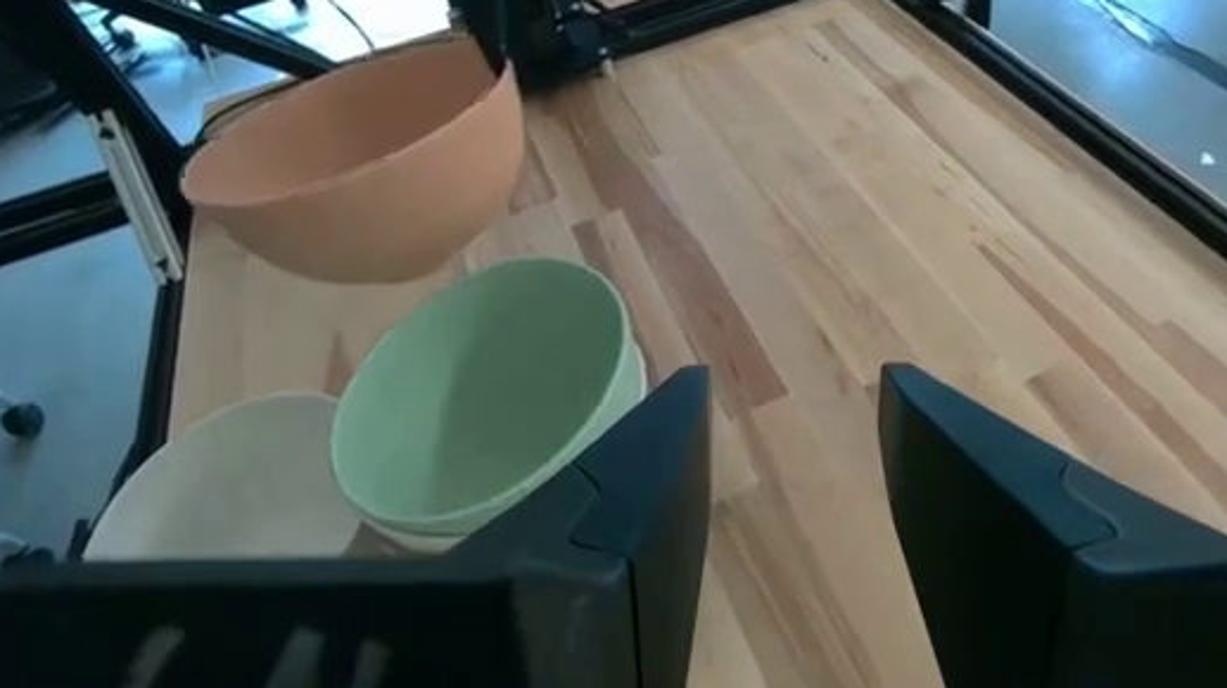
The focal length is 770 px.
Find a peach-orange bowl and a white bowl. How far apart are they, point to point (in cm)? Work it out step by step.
Peach-orange bowl: at (354, 179), depth ≈ 29.8 cm
White bowl: at (233, 497), depth ≈ 47.1 cm
Gap in the image plane ≈ 23.9 cm
Depth gap = 47.1 - 29.8 = 17.3 cm
Distance = √(gap in the image plane² + depth gap²) = √(23.9² + 17.3²) = 29.5 cm
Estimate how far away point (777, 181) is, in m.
0.652
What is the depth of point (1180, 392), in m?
0.475
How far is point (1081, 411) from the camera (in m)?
0.475
